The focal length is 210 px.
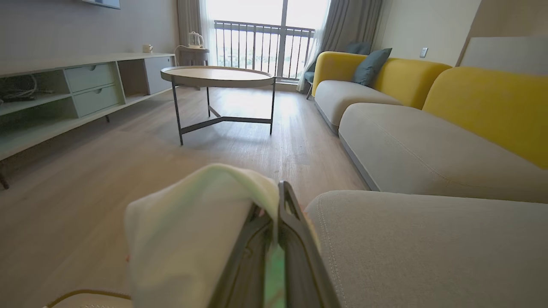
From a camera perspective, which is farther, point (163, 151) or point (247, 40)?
point (247, 40)

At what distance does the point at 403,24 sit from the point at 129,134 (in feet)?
9.902

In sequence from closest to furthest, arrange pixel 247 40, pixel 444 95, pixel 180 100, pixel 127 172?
pixel 127 172, pixel 444 95, pixel 180 100, pixel 247 40

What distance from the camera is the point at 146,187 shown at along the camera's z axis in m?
1.031

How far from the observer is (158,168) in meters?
1.187

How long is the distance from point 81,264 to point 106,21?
2136 mm

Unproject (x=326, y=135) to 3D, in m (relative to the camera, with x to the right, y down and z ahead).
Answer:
(0.451, -0.143, 1.790)

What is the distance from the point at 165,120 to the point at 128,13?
1.285m

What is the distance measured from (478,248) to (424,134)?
27.50 inches

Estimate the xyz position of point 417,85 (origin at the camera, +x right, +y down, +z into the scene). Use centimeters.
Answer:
(106.9, -49.5, 154.7)

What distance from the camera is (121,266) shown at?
2.168 feet

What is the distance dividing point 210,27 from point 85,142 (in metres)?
2.664

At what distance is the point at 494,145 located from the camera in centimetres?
85.2

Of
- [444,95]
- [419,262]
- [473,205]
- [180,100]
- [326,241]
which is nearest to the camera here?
[419,262]

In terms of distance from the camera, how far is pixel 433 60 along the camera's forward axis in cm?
181.8

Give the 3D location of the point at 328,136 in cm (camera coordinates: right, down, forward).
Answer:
(46.5, -13.4, 177.4)

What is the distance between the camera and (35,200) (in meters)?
0.889

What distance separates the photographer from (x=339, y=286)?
313 millimetres

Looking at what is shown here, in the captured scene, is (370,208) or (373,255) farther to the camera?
(370,208)

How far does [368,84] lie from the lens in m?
2.220

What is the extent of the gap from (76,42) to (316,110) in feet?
7.494

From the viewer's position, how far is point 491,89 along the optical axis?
1.019 metres
